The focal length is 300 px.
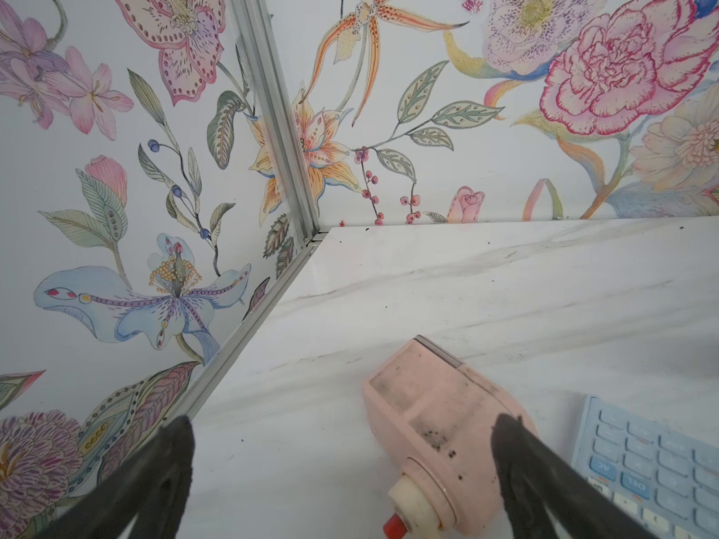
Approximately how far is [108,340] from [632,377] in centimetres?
42.6

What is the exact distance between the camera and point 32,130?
214 millimetres

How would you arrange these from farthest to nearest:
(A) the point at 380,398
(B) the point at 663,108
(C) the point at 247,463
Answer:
(B) the point at 663,108
(C) the point at 247,463
(A) the point at 380,398

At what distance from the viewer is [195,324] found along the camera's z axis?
35.6 centimetres

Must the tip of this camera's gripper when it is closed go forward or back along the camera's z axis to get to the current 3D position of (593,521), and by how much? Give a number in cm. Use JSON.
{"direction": "back", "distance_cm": 3.4}

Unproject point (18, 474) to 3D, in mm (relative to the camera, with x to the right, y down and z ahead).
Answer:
(-253, 143, 213)

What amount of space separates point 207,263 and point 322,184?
243 mm

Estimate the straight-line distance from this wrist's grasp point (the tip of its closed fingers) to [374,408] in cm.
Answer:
8.6

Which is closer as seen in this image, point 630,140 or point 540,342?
point 540,342

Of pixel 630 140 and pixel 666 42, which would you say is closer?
pixel 666 42

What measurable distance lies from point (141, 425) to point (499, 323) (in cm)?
36.3

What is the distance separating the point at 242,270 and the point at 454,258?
0.950ft

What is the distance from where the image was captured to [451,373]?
0.183 meters

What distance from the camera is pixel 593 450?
17.9 cm

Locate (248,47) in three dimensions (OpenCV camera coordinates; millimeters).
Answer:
(-157, -293, 413)

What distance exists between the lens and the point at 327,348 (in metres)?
0.293

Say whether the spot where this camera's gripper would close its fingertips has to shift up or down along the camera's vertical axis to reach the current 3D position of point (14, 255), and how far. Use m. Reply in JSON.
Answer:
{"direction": "up", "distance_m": 0.058}

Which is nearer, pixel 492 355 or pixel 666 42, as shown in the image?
pixel 492 355

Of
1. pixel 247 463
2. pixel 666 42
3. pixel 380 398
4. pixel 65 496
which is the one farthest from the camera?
pixel 666 42

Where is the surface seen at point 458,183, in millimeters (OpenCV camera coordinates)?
(149, -124, 467)

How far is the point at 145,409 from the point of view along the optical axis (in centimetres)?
30.2

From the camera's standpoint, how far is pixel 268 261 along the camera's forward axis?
484 mm

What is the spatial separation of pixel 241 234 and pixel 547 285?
37.8 cm

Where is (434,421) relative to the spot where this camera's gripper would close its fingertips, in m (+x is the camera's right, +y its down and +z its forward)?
(0.043, 0.025, 0.065)

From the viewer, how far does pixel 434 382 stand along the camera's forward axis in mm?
180

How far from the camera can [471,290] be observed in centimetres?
32.6

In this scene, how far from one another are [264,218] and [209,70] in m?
0.192
